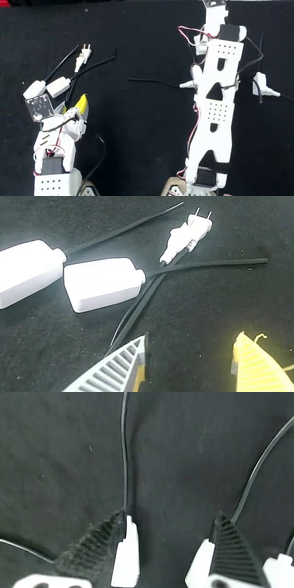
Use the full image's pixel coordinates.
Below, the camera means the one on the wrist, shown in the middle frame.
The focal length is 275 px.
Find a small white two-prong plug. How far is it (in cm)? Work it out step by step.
Position in the image: (187, 234)
Endpoints: (173, 228), (193, 249)
Apparent size = √((193 − 173)² + (249 − 228)²) = 29 px
Real size ≈ 2.6 cm
Depth = focal length × real size ÷ apparent size = 275 × 2.6 ÷ 29 = 24.7 cm
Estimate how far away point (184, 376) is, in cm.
18.9
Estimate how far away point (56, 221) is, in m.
0.235
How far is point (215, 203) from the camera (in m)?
0.306
